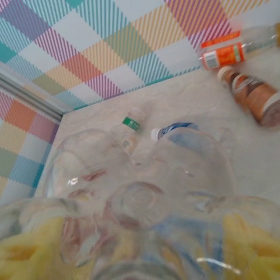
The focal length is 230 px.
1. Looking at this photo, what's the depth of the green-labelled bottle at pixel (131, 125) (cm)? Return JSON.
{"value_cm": 53.1}
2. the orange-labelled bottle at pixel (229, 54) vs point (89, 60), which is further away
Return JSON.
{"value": "point (89, 60)"}
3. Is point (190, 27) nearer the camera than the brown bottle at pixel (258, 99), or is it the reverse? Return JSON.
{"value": "brown bottle at pixel (258, 99)"}
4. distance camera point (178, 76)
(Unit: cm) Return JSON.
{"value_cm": 57.0}
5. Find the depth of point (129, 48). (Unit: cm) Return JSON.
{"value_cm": 54.8}
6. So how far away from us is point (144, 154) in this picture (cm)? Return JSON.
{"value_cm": 52.4}
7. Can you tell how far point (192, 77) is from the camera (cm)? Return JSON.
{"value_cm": 54.0}
